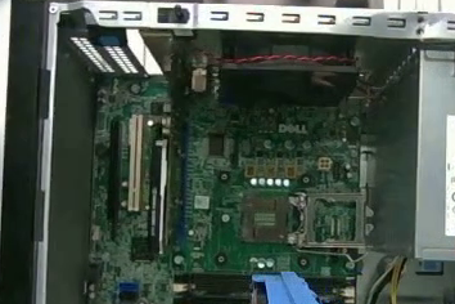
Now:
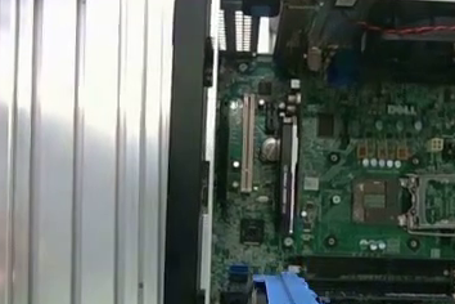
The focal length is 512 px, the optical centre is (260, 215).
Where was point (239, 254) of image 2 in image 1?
[130, 271]
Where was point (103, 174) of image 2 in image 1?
hidden
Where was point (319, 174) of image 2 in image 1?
[209, 193]
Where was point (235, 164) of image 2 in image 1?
[124, 184]
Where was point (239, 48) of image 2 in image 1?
[126, 70]
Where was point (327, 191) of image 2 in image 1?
[217, 209]
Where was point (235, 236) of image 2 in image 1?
[126, 254]
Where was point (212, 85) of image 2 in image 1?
[48, 116]
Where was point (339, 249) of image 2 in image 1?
[229, 266]
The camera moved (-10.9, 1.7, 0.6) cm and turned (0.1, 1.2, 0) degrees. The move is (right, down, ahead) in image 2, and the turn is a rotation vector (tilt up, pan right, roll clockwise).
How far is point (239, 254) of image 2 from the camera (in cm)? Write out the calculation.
In image 1: (130, 271)
Lens distortion: small
Corrected for the turn = (130, 271) rotated by (-0.1, -1.2, 0) degrees = (118, 272)
Shift in x = 118 - 239 = -121 px
Pixels from centre = 118 - 260 = -142 px
Depth = (focal length × move right - pixels from centre × move ahead) / shift = (512 × (-10.9) - (-142) × 0.6) / (-121) = (-5580.8 - (-85.2)) / (-121) = -5495.6 / (-121) = 45.4 cm
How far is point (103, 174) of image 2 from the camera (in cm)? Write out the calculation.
In image 1: hidden, so can't triangulate
Estimated depth ≈ 47.2 cm
